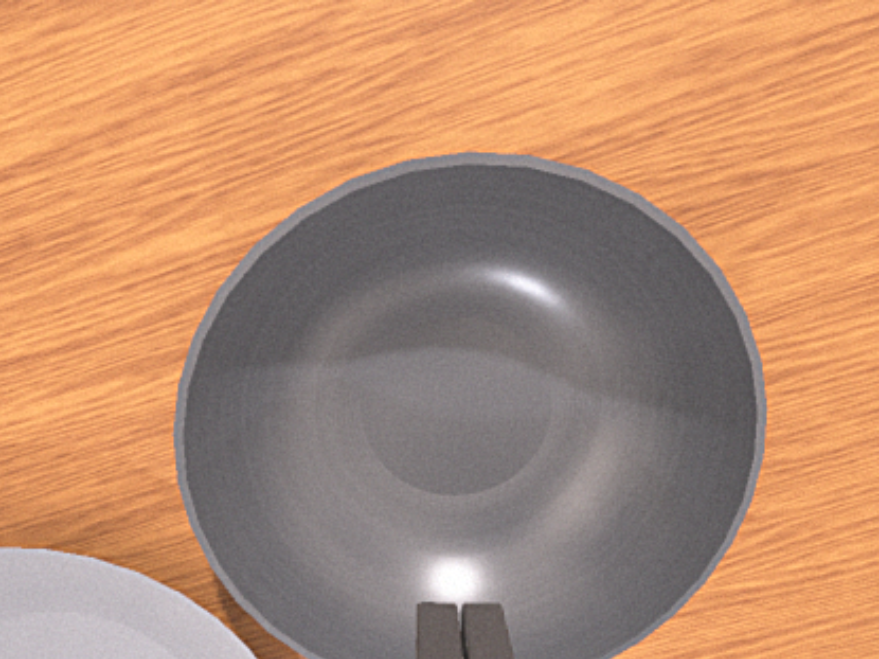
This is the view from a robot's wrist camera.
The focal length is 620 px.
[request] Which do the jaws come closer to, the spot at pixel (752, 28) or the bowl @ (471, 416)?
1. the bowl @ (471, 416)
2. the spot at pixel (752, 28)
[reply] 1
